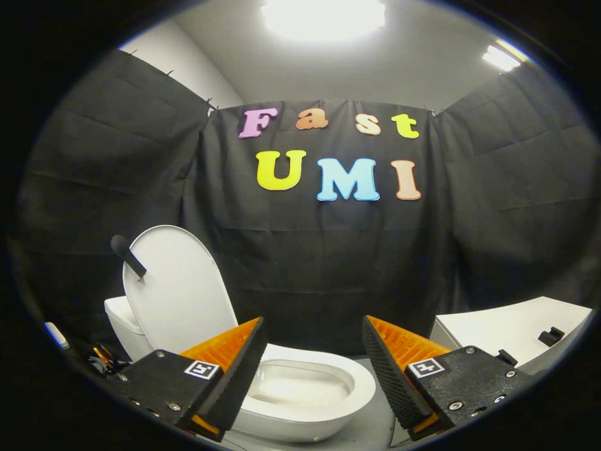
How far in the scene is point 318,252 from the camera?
3.662 ft

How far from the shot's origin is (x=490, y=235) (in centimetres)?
71.4

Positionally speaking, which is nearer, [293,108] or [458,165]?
[458,165]

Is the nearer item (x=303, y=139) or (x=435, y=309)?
(x=435, y=309)

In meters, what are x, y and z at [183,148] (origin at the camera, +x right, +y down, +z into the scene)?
(-0.818, -0.605, 1.154)

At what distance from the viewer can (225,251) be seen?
1171 mm

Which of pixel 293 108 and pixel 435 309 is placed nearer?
pixel 435 309

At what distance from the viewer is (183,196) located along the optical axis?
120.5 cm

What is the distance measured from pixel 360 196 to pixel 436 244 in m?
0.555

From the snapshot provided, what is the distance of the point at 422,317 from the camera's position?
3.237 feet

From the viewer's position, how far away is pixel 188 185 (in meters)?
1.219

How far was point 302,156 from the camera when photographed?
1192 millimetres

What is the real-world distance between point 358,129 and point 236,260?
3.989 ft

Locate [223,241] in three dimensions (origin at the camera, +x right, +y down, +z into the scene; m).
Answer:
(-0.469, 0.106, 1.177)

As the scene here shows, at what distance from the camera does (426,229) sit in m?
1.056

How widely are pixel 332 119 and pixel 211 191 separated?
37.69 inches

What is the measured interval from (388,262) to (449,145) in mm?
990

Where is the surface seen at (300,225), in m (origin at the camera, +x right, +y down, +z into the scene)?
(0.001, 0.002, 1.143)

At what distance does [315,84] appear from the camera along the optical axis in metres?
1.901

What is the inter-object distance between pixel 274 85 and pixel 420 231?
2499 millimetres

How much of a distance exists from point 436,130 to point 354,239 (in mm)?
1105
